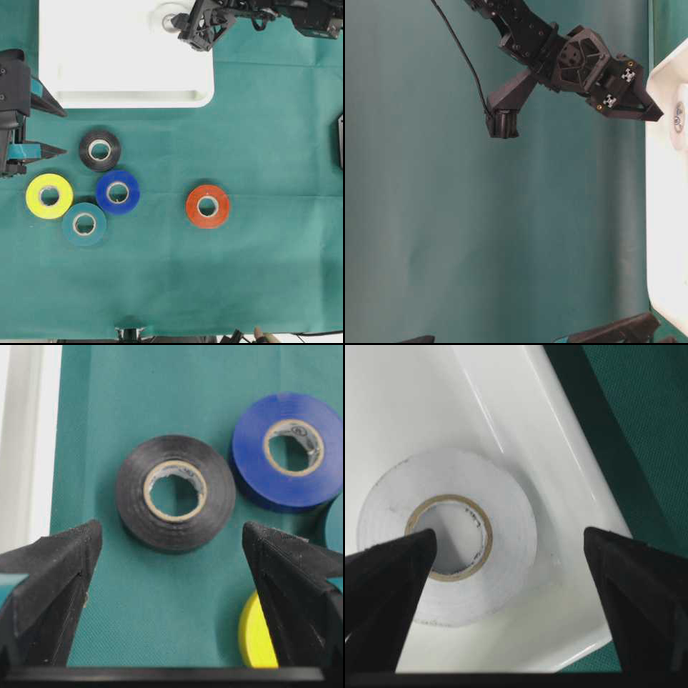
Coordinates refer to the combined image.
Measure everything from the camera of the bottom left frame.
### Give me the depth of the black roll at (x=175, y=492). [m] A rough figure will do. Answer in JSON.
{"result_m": 0.28}

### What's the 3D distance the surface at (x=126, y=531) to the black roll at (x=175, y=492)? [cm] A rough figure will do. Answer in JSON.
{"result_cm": 4}

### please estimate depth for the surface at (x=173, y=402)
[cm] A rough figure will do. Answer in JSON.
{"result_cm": 30}

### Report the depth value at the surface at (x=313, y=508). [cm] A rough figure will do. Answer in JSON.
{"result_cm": 28}

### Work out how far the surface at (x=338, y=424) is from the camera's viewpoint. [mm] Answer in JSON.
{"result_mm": 286}

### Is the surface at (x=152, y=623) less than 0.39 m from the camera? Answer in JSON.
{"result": true}

